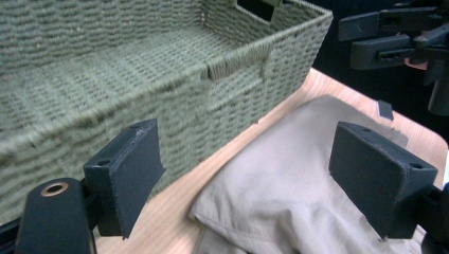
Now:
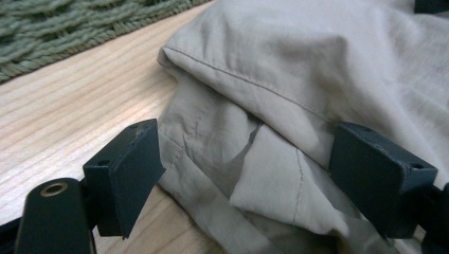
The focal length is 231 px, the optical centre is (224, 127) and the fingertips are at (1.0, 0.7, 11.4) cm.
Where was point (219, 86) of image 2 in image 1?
[230, 238]
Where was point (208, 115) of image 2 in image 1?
[223, 250]
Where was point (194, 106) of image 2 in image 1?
[215, 247]
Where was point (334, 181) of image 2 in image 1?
out of view
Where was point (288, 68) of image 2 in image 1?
[265, 223]
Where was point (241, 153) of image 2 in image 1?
out of view
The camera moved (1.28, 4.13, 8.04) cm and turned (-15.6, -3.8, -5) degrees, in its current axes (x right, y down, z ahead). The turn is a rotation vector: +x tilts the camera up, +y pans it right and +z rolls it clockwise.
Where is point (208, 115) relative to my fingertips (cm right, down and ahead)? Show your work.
In image 1: (223, 250)
Lens distortion: small
Corrected for the turn = (223, 250) rotated by (15.6, 3.8, 5) degrees = (231, 178)
Disparity in y = 178 - 115 = 63 px
Pixels from centre = 178 - 127 = 51 px
Depth = (focal length * move down - pixels from centre * move ahead) / disparity = (231 * 4.13 - 51 * 8.04) / 63 = (954.03 - 410.04) / 63 = 543.99 / 63 = 8.6 cm
Right of the camera = (x - centre x) * depth / focal length = (208 - 224) * 8.6 / 231 = -0.6 cm
Down from the camera = (y - centre y) * depth / focal length = (115 - 127) * 8.6 / 231 = -0.4 cm
From the fingertips = (right, down, depth) - fingertips = (-0.6, -0.4, 8.6) - (1.0, 0.7, 11.4) = (-1.6, -1.1, -2.8) cm
Between the fingers? no
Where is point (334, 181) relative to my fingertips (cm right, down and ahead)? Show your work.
In image 1: out of view, so can't triangulate
Estimated depth ~ 8.6 cm
Right of the camera = (x - centre x) * depth / focal length = (334 - 224) * 8.6 / 231 = 4.1 cm
Down from the camera = (y - centre y) * depth / focal length = (181 - 127) * 8.6 / 231 = 2.0 cm
From the fingertips = (right, down, depth) - fingertips = (4.1, 2.0, 8.6) - (1.0, 0.7, 11.4) = (3.1, 1.3, -2.8) cm
Between the fingers? maybe
